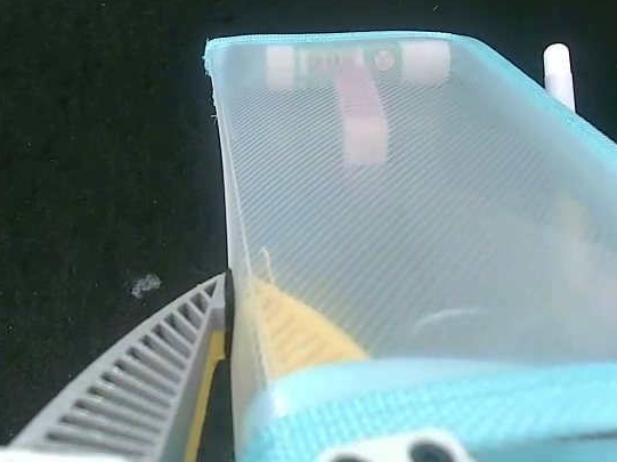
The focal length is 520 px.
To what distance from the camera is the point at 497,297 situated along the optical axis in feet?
0.591

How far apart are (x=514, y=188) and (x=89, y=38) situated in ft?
0.638

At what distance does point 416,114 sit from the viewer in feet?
0.726

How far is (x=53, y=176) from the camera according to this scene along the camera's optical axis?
0.753 ft

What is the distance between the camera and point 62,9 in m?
0.231

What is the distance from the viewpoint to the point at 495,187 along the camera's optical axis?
0.203m

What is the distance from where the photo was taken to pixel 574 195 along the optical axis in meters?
0.195

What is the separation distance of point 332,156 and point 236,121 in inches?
1.74

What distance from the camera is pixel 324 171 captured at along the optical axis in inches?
8.09

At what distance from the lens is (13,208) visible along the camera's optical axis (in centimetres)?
22.8

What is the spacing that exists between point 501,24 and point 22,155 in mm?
228

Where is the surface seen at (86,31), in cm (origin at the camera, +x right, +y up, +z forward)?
(-10.2, 9.1, 23.1)

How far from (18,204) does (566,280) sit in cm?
22.4

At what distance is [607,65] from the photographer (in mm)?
247

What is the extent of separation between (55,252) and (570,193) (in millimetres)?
213

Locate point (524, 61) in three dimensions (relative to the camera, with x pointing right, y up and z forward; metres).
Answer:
(0.101, 0.080, 0.247)

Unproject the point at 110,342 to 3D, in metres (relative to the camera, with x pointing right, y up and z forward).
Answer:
(-0.088, -0.049, 0.227)
